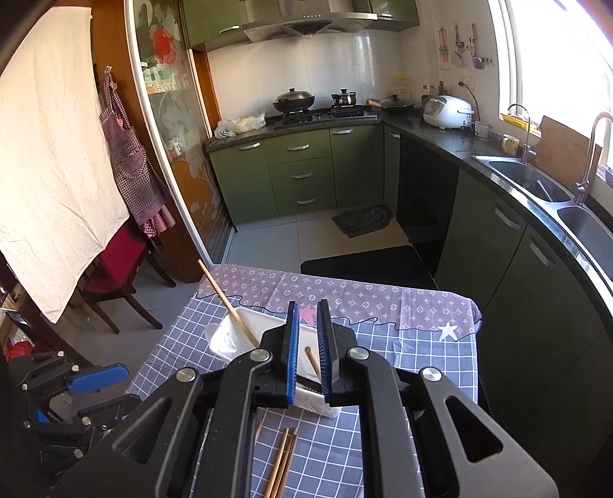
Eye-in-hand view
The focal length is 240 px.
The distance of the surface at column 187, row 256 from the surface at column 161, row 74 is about 1.16 meters.
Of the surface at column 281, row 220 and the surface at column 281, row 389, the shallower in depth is the surface at column 281, row 389.
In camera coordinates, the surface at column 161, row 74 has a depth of 0.84 meters.
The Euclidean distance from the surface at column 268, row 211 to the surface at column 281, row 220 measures 0.14 meters.
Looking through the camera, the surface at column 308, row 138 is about 1.47 meters away.
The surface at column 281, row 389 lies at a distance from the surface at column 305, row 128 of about 1.61 meters.
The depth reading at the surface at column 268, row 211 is 1.84 meters.
